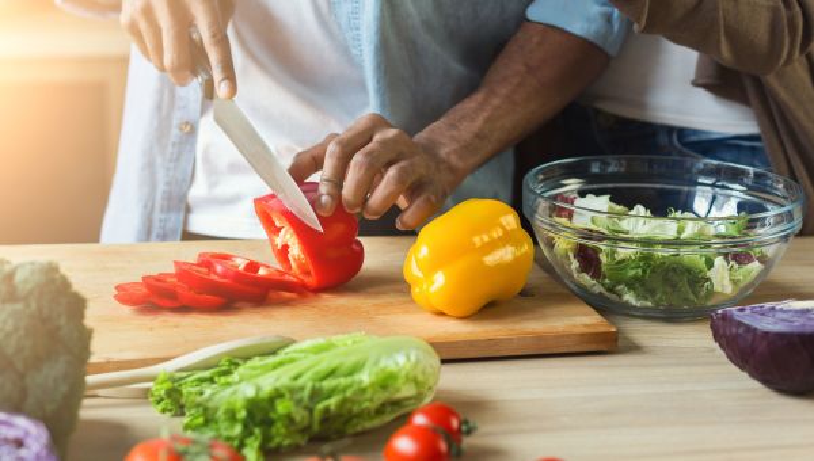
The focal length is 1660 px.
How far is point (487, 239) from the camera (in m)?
1.347
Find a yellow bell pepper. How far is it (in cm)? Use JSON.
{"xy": [470, 258], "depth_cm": 134.1}
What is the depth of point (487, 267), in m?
1.334
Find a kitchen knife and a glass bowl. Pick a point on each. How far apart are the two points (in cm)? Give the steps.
Kitchen knife: pixel (253, 141), depth ≈ 138.7 cm
Glass bowl: pixel (661, 229), depth ≈ 132.5 cm
Offset across the image ≈ 33.9 cm
Depth offset = 138.7 - 132.5 = 6.2 cm
Straight-line distance = √(offset across the image² + depth offset²) = √(33.9² + 6.2²) = 34.5 cm
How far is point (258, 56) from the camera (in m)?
1.694
